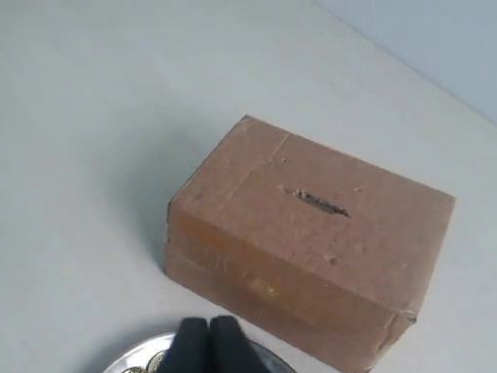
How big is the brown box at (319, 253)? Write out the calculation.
Physical span ≈ 19.5 cm
Edges: (175, 197), (425, 294)
Span in pixels = √((425 - 175)² + (294 - 197)²) = 268 px
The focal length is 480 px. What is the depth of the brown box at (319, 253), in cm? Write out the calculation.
Depth = focal length × physical span / span in pixels = 480 × 19.5 / 268 = 34.9 cm
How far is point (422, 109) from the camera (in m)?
0.660
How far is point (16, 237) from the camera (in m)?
0.479
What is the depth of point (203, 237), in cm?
38.6
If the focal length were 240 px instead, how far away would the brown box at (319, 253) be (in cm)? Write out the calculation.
Depth = focal length × physical span / span in pixels = 240 × 19.5 / 268 = 17.5 cm
